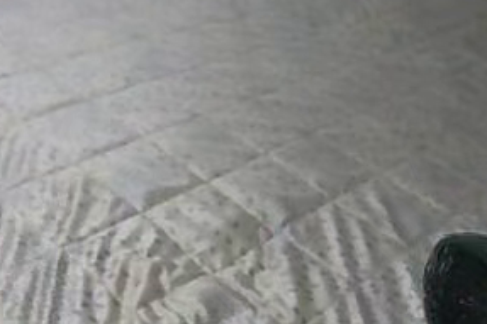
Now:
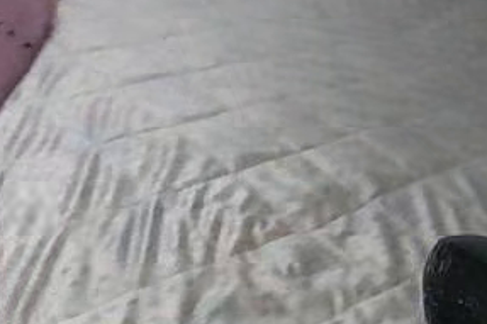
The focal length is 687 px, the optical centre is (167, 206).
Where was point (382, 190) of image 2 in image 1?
[292, 217]
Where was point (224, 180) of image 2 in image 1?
[131, 222]
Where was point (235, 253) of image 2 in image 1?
[141, 307]
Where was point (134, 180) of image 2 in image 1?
[38, 232]
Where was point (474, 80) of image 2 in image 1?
[389, 77]
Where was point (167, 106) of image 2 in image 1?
[73, 139]
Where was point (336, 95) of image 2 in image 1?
[249, 110]
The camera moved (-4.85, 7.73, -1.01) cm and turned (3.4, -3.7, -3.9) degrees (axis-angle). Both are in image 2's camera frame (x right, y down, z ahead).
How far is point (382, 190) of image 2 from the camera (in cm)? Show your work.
In image 1: (292, 217)
Lens distortion: small
Without the rotation = (292, 217) rotated by (-3.4, 3.7, 3.9) degrees = (336, 268)
Disparity in y = 268 − 190 = 78 px
Pixels from centre = 268 − 206 = 62 px
Depth = (focal length × move down − pixels from centre × move ahead) / disparity = (687 × 7.73 − 62 × (-1.01)) / 78 = (5310.51 − (-62.62)) / 78 = 5373.13 / 78 = 68.9 cm
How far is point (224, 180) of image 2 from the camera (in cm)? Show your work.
In image 1: (131, 222)
Lens distortion: small
Without the rotation = (131, 222) rotated by (-3.4, 3.7, 3.9) degrees = (173, 262)
Disparity in y = 262 − 180 = 82 px
Pixels from centre = 262 − 206 = 56 px
Depth = (focal length × move down − pixels from centre × move ahead) / disparity = (687 × 7.73 − 56 × (-1.01)) / 82 = (5310.51 − (-56.56)) / 82 = 5367.07 / 82 = 65.5 cm
